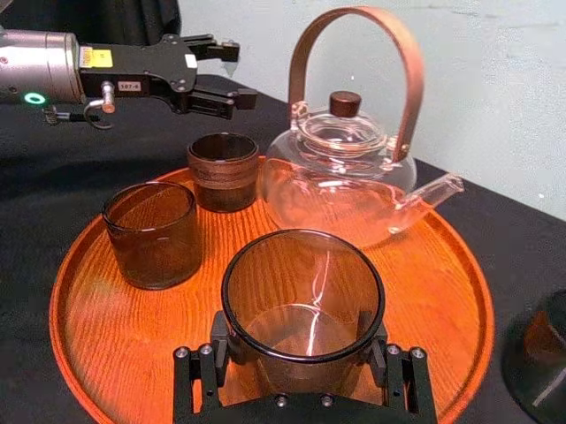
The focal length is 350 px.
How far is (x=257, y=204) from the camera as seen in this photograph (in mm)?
370

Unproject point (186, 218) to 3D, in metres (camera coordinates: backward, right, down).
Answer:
(-0.252, -0.071, 0.001)

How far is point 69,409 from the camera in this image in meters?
0.195

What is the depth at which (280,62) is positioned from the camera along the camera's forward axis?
2.133 ft

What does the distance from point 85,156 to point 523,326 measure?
508mm

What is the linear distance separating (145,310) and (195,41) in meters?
0.268

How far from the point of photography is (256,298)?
18.6 cm

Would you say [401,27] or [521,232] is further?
[521,232]

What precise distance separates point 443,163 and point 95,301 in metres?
0.432

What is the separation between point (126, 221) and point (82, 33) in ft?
2.757

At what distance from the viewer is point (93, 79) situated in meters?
0.294

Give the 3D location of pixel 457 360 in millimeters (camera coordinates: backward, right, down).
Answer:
(-224, 112, 93)

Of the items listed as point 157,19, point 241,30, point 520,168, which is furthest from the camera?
point 157,19

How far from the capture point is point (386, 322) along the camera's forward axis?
249 millimetres

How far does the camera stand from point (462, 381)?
0.687 ft

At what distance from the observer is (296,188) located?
0.295 meters

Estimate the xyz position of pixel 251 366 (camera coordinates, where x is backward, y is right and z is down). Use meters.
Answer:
(-0.152, -0.015, 0.065)

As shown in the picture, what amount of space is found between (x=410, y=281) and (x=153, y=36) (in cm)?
88.8

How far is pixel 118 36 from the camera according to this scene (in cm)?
86.7

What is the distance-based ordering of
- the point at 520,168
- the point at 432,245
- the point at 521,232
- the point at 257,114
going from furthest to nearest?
the point at 257,114 > the point at 520,168 > the point at 521,232 > the point at 432,245

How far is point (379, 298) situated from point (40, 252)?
11.58 inches

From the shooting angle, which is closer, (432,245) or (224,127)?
(432,245)

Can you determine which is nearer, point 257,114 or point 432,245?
point 432,245
